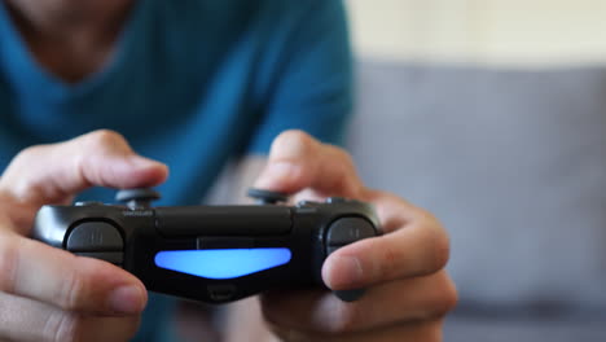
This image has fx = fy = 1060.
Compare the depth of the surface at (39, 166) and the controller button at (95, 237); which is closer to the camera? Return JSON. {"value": "controller button at (95, 237)"}
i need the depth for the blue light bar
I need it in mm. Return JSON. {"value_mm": 495}
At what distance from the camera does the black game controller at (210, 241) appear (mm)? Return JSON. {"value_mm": 490}
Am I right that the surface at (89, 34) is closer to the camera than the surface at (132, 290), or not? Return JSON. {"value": false}
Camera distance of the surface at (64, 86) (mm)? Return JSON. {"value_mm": 722}
